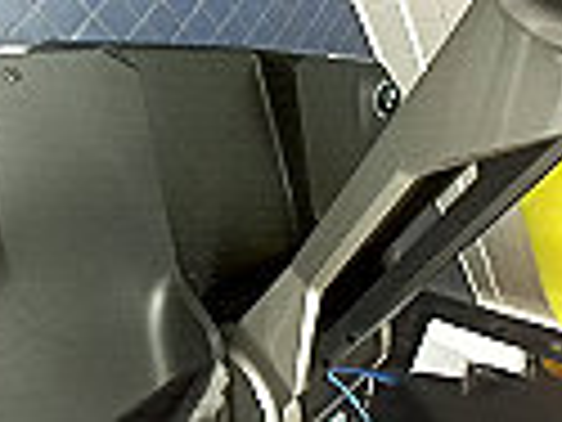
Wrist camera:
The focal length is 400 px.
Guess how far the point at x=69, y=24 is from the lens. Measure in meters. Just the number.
0.526
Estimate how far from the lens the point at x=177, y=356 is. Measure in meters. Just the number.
0.335
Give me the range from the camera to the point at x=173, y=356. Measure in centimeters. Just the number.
33.5
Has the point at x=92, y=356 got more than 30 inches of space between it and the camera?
no
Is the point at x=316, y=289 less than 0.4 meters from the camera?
yes
